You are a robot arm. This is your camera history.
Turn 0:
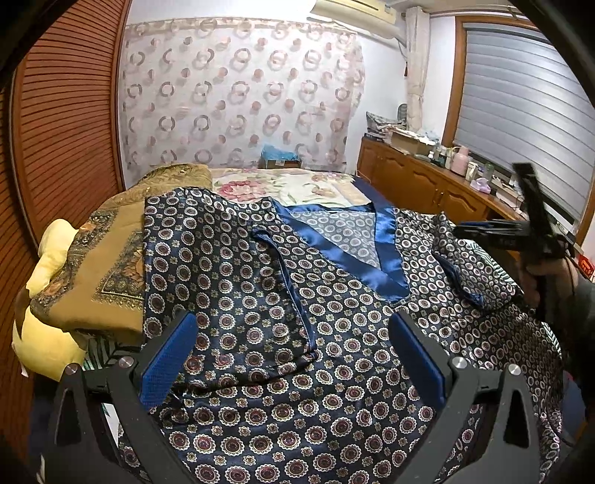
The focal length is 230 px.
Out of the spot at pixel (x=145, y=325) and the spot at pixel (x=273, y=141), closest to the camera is the spot at pixel (x=145, y=325).
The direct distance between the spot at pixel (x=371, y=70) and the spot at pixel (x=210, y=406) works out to 2.66 m.
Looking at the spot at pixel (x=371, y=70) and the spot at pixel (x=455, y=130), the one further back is the spot at pixel (x=371, y=70).
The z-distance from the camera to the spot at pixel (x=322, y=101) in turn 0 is 1.82 m.
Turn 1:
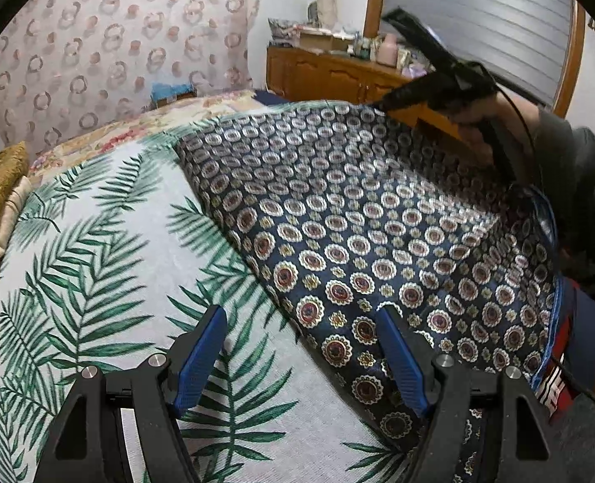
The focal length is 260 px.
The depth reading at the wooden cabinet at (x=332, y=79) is 1.47 m.
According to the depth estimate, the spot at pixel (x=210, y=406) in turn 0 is 0.13 m from the camera.
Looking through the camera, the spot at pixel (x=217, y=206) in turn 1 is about 0.18 m away.
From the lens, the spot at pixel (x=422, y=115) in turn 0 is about 1.73 m away.
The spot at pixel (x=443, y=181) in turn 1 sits 0.24 m from the camera.
